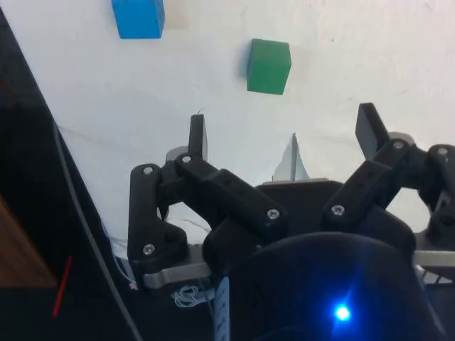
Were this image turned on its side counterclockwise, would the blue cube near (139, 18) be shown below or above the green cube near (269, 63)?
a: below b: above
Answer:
a: below
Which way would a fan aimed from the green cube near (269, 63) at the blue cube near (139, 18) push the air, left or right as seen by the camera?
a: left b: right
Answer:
a: left
